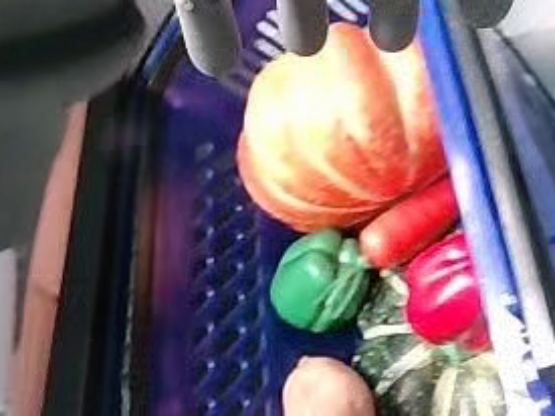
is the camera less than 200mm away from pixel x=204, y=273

Nope

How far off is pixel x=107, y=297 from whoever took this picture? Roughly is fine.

~440mm

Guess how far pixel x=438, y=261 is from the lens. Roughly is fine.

~395mm

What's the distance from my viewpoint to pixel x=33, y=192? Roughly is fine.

~64mm

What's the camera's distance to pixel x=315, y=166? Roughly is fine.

~441mm

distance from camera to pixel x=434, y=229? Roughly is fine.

~465mm

